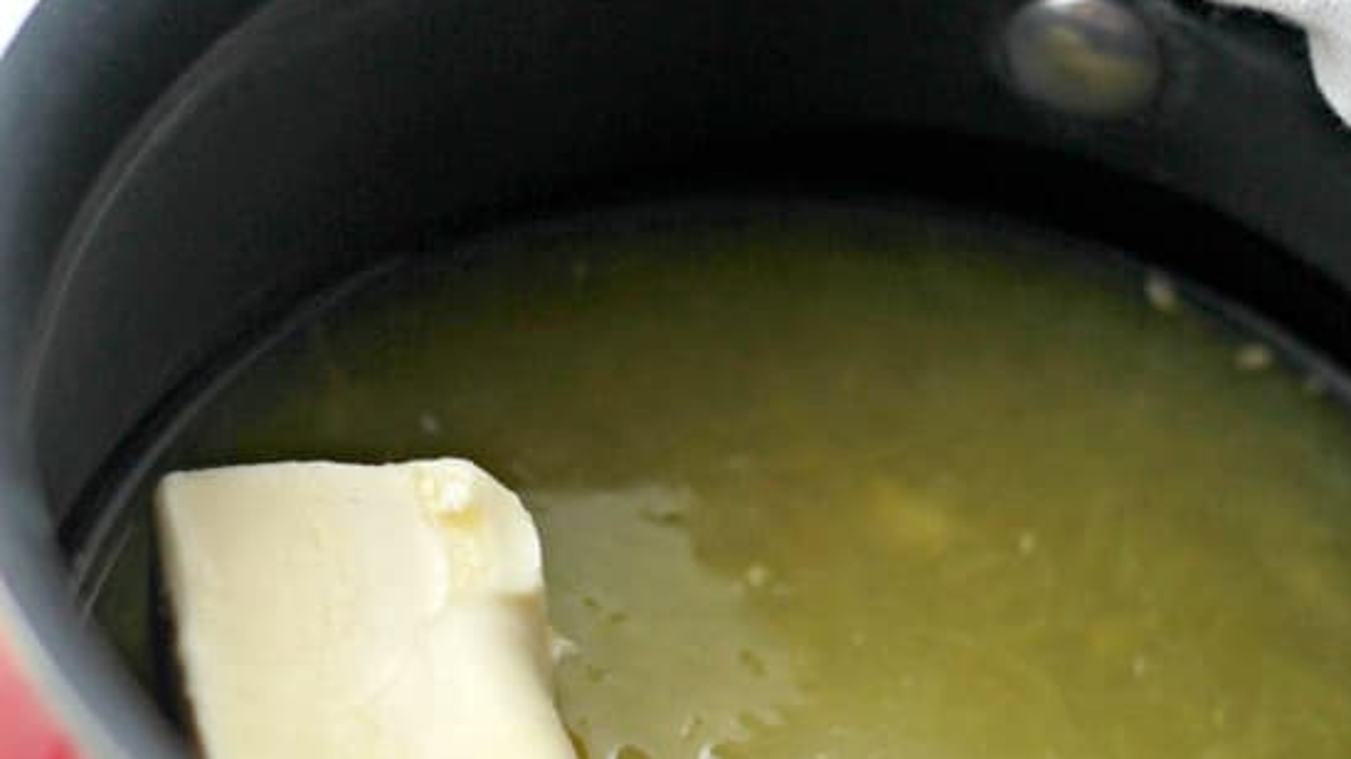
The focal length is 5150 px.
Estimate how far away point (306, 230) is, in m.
0.525
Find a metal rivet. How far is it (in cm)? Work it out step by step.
Pixel: (1083, 52)
Opposite edges: (1009, 25), (1159, 82)
Span in pixels = √((1159 − 1009)² + (82 − 25)²) = 160 px
True span ≈ 1.7 cm
Depth = focal length × true span ÷ span in pixels = 5150 × 1.7 ÷ 160 = 54.7 cm
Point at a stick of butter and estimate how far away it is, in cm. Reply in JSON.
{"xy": [398, 713], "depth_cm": 47.0}
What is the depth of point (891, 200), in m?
0.559
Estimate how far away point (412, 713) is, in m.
0.470
